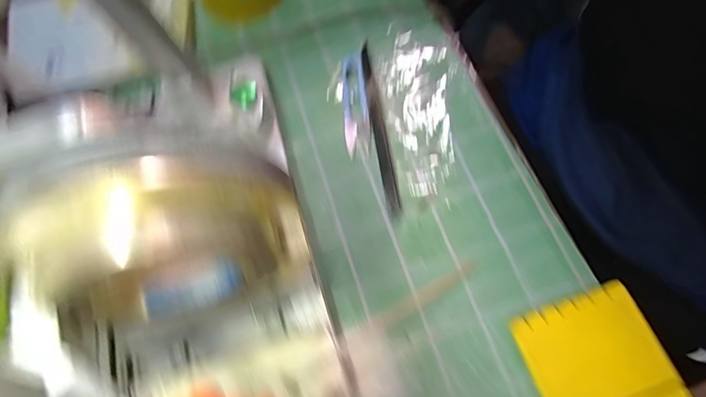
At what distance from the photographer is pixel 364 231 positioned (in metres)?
0.332

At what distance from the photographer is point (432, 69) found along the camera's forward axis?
375mm

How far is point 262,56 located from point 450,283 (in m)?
0.271

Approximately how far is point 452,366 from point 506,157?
0.563 feet

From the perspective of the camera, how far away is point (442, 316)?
29.7 cm

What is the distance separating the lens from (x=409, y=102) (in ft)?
1.216

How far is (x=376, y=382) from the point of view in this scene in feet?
0.935

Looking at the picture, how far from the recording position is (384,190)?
34.1cm

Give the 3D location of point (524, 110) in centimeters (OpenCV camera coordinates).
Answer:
(17.2, -8.8, 40.0)

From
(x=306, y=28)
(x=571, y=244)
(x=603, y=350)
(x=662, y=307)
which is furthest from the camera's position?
(x=306, y=28)

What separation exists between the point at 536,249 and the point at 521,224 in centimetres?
2.2

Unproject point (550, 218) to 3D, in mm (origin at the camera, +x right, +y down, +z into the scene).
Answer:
(154, 16, 308)

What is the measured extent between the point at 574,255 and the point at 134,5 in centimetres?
35.4

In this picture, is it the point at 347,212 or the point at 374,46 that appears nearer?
the point at 347,212

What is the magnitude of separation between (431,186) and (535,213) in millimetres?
84

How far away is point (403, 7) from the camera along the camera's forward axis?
40.5 centimetres

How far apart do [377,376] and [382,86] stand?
249 mm

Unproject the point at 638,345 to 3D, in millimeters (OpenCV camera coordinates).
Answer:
(185, 95, 253)

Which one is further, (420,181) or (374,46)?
(374,46)

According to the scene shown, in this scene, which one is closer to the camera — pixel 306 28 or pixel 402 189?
pixel 402 189

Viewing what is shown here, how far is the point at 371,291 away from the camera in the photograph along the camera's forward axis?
30.8 centimetres

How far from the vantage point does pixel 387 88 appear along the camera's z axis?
0.379 metres

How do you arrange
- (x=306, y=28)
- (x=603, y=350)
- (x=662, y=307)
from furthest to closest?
(x=306, y=28) > (x=662, y=307) > (x=603, y=350)
